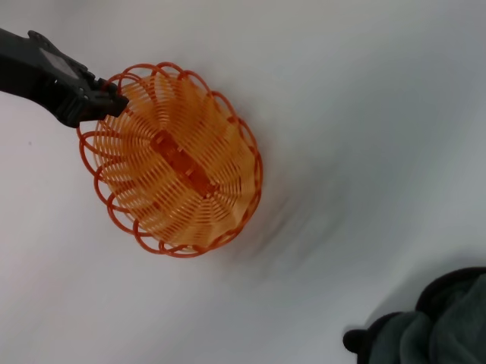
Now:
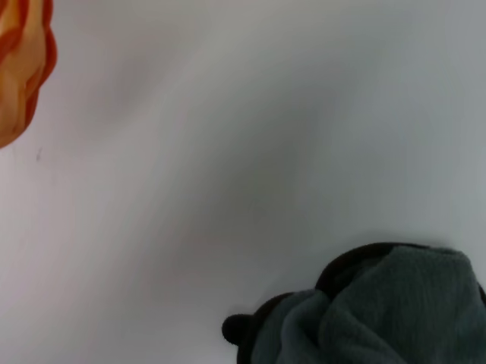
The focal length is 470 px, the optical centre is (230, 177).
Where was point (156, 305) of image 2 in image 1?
[288, 323]
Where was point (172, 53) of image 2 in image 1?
[282, 126]
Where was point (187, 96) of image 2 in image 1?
[297, 159]
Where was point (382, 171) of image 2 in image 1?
[466, 208]
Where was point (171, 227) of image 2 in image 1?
[294, 263]
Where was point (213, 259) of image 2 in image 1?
[329, 287]
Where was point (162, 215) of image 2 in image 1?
[286, 254]
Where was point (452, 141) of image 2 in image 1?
out of view
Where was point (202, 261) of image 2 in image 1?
[321, 288]
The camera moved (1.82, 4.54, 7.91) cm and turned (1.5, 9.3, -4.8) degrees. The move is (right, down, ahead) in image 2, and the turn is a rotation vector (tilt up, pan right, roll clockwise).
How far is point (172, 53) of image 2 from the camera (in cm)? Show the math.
In image 1: (282, 126)
Lens distortion: small
With the camera's turn undone = (282, 126) rotated by (-1.5, -9.3, 4.8) degrees = (209, 140)
Parallax in y = 140 − 53 = 87 px
Pixels from centre = 140 − 177 = -37 px
Depth = (focal length × move down − pixels from centre × move ahead) / parallax = (470 × 4.54 − (-37) × 7.91) / 87 = (2133.8 − (-292.67)) / 87 = 2426.47 / 87 = 27.9 cm
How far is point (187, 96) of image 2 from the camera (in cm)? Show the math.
In image 1: (297, 159)
Lens distortion: small
With the camera's turn undone = (297, 159) rotated by (-1.5, -9.3, 4.8) degrees = (221, 174)
Parallax in y = 174 − 96 = 78 px
Pixels from centre = 174 − 177 = -3 px
Depth = (focal length × move down − pixels from centre × move ahead) / parallax = (470 × 4.54 − (-3) × 7.91) / 78 = (2133.8 − (-23.73)) / 78 = 2157.53 / 78 = 27.7 cm
